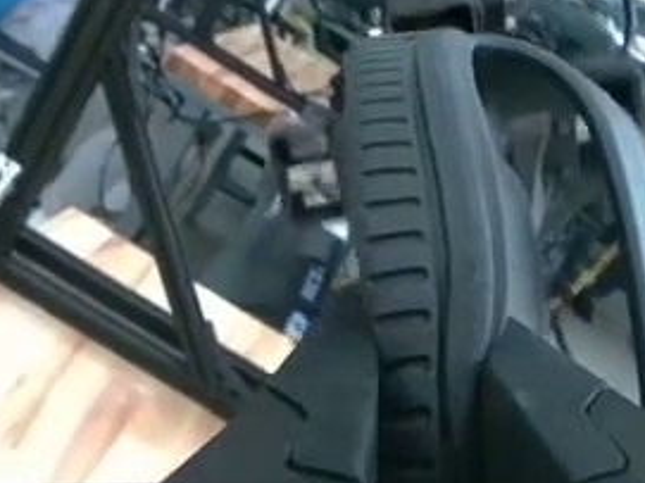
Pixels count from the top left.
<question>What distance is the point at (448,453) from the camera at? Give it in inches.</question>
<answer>3.3 inches.</answer>
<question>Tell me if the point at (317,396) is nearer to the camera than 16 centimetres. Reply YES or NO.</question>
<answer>YES.</answer>
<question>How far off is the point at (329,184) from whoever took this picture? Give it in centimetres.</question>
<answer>39.6 centimetres.</answer>
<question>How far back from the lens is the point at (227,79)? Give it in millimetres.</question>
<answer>1715 millimetres.</answer>
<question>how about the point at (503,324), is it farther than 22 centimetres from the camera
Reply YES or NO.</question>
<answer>NO.</answer>
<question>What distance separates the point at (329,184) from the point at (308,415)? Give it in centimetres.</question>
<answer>33.0 centimetres.</answer>
